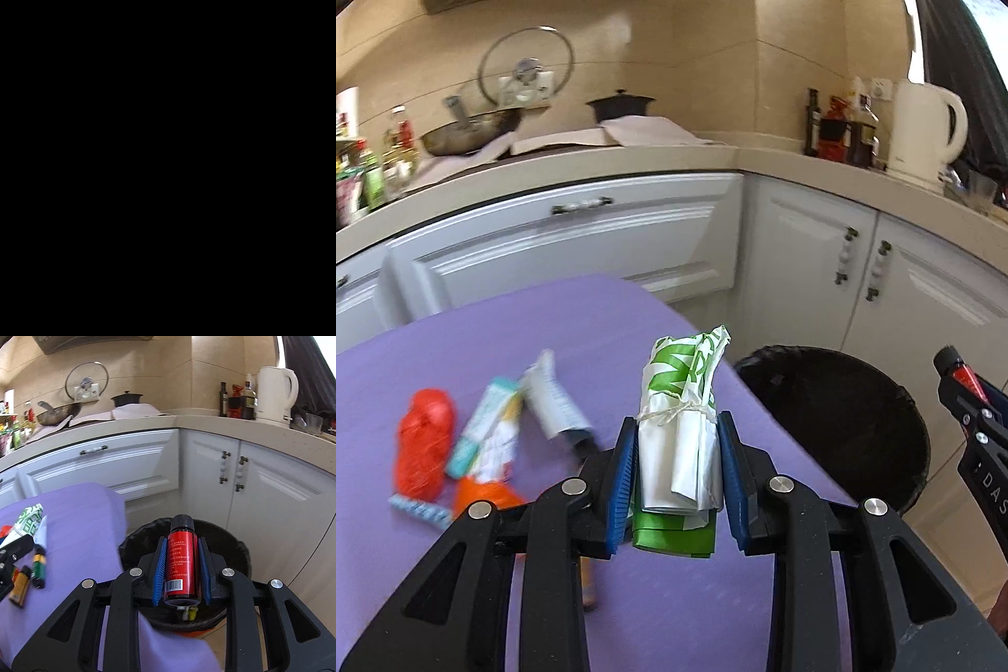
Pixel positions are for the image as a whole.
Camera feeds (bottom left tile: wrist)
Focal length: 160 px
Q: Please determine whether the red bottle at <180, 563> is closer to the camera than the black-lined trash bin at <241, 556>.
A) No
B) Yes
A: B
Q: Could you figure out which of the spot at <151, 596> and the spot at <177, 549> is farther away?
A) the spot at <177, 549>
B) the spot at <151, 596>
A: A
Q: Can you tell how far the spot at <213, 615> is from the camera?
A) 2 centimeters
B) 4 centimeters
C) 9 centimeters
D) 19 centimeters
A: D
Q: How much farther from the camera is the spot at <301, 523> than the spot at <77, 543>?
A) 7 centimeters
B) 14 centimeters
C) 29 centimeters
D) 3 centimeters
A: A
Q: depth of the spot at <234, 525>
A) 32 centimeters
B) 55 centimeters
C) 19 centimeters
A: B
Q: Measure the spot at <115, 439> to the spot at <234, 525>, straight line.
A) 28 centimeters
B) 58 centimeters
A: B
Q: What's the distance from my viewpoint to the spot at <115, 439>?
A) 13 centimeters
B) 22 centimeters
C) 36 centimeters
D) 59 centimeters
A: D
